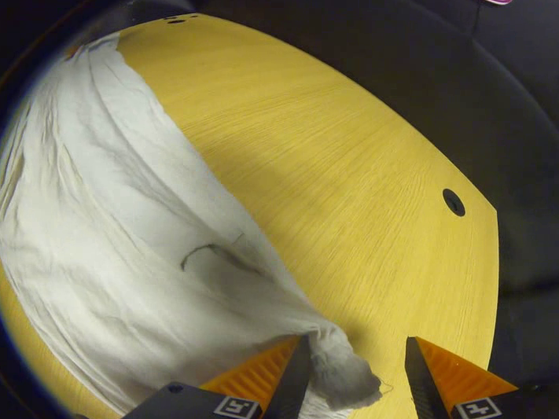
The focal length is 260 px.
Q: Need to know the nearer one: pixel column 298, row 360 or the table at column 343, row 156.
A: Pixel column 298, row 360.
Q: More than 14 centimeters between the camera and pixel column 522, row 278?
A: Yes.
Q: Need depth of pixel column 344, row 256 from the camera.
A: 20.1 centimeters.
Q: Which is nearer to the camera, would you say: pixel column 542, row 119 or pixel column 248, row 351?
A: Pixel column 248, row 351.
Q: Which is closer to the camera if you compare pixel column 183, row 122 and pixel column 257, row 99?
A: Pixel column 183, row 122.
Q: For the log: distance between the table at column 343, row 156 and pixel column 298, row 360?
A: 24.4 centimeters.
